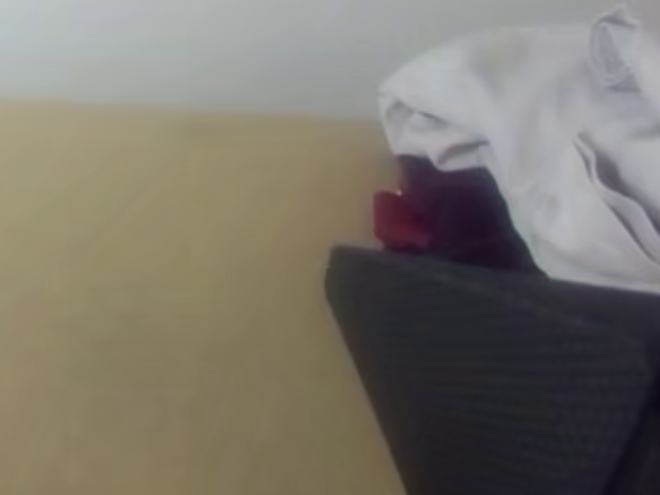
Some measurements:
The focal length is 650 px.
which of pixel [267, 488] and pixel [91, 189] does the camera see from farther away Answer: Pixel [91, 189]
which of pixel [237, 361] and pixel [464, 144] does the camera see from farther away Answer: Pixel [464, 144]
which of pixel [649, 140] and pixel [530, 261] does the camera see from farther away Answer: Pixel [530, 261]
Compute the depth of pixel [515, 152] in camera coordinates. Answer: 309 millimetres
How much is the distance from pixel [237, 361] to pixel [91, 189]? Answer: 189 millimetres
how far apart pixel [464, 144] and pixel [267, 488] Answer: 215 millimetres
